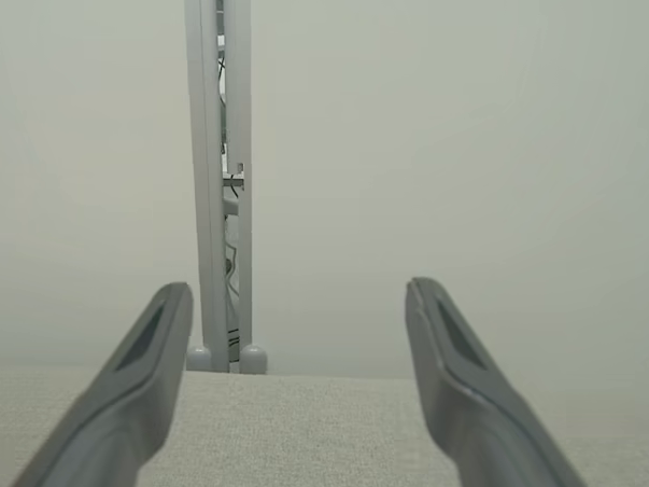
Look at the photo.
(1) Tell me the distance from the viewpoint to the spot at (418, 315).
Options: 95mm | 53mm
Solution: 95mm
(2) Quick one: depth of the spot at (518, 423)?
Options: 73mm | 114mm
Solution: 73mm
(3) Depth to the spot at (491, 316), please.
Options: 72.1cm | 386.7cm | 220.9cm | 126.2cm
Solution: 72.1cm
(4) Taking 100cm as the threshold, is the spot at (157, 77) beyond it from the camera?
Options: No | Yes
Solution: No
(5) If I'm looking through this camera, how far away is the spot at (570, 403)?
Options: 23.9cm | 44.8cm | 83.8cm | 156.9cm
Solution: 44.8cm
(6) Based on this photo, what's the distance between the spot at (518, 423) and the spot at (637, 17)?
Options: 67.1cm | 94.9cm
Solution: 67.1cm
